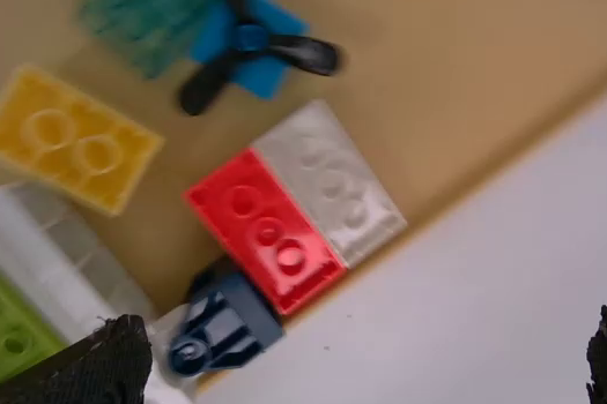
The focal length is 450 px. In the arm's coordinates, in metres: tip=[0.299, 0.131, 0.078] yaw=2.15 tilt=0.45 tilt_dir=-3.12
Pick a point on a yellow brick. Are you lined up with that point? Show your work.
Yellow brick: at (73, 140)
Going straight down, the gripper lands at: (309, 246)
Offset right in the image ~ -0.083 m
Offset up in the image ~ 0.043 m
Image right, in the arm's axes = (cos(yaw), sin(yaw)) = (cos(2.15), sin(2.15)) = (-0.547, 0.837)
Image up, in the arm's axes = (-sin(yaw), cos(yaw)) = (-0.837, -0.547)
Move = offset right * image right + offset up * image up = -0.083 * (-0.547, 0.837) + 0.043 * (-0.837, -0.547) = (0.009, -0.093) m
New position = tip + move = (0.299, 0.131) + (0.009, -0.093) = (0.308, 0.038) m
Length of the move = sqrt(0.009**2 + (-0.093)**2) = 0.093 m
Lined up (within 0.02 m)? 0.093 >= 0.02, so no
